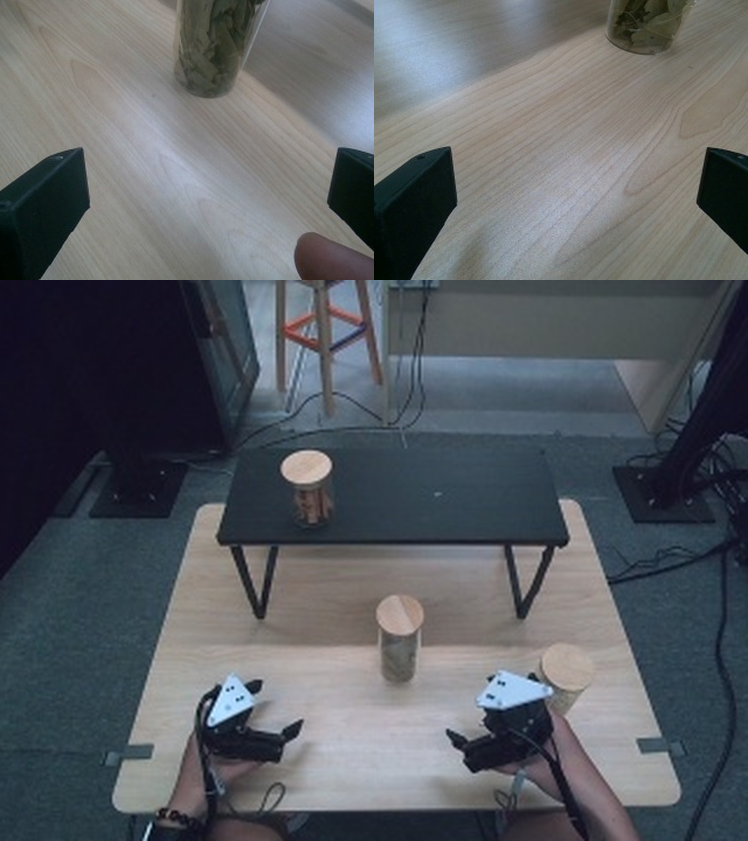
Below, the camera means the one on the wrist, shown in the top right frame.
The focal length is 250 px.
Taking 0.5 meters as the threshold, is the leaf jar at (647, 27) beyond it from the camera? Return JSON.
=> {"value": false}
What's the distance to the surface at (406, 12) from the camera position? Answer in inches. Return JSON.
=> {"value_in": 11.1}
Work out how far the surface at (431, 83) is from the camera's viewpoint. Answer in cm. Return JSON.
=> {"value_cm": 20.5}
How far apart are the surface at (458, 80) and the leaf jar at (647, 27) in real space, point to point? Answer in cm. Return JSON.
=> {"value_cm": 18.1}
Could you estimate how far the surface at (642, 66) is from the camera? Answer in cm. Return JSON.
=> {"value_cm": 24.6}
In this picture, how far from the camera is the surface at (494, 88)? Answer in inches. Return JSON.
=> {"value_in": 8.2}
